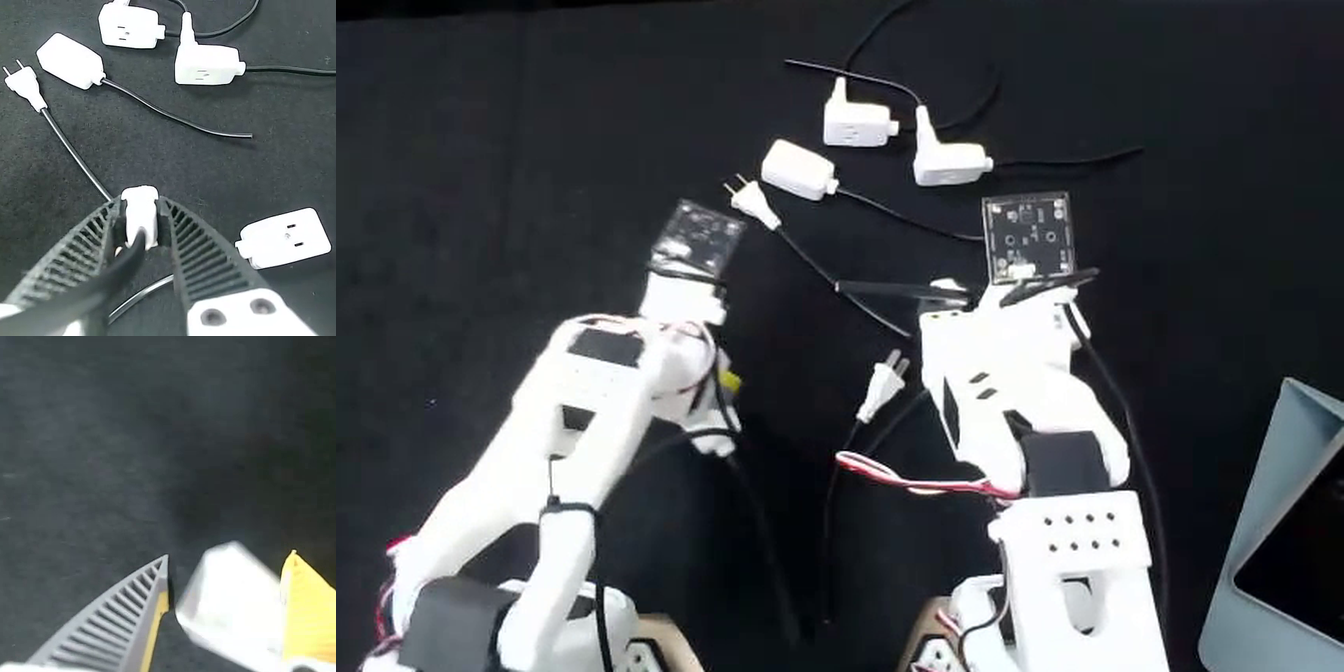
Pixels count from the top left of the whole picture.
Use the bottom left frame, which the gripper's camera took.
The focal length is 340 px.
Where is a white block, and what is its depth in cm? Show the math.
Pixel: (230, 616)
Edge pixels: (220, 655), (263, 564)
Apparent size = √((263 - 220)² + (655 - 564)²) = 101 px
True size ≈ 4.3 cm
Distance from the camera = focal length · true size / apparent size = 340 · 4.3 / 101 = 14.5 cm
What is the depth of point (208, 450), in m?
0.145
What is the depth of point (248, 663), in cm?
14.5
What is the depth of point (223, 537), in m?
0.145
